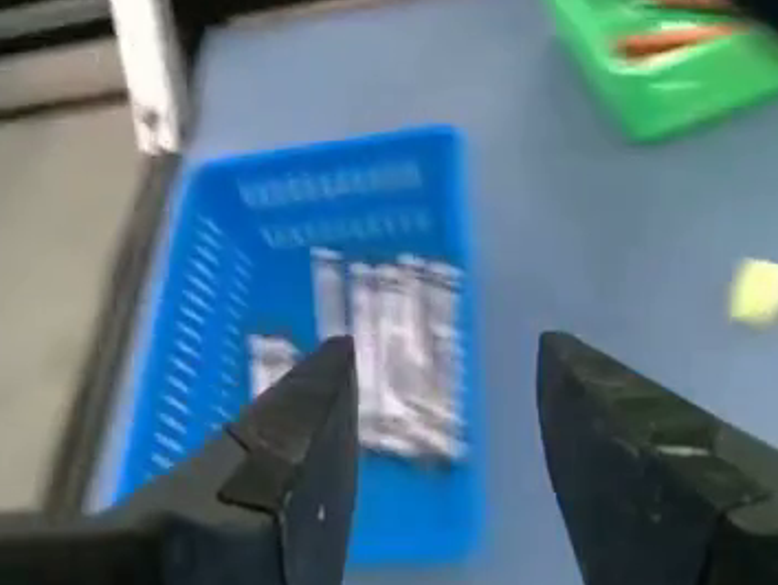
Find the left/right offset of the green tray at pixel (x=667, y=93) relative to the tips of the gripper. 10.3 centimetres to the right.
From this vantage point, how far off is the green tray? 28.3 centimetres.
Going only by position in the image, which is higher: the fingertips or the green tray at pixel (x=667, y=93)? The green tray at pixel (x=667, y=93).
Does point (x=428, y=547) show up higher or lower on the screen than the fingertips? Lower.
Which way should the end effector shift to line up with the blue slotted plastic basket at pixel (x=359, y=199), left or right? Left.
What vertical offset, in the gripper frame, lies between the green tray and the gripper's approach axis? 1.5 centimetres up.
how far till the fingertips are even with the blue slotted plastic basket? 18.9 centimetres.
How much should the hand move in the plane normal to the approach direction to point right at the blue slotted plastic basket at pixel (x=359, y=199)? 2.0 centimetres to the left, then 2.8 centimetres down.
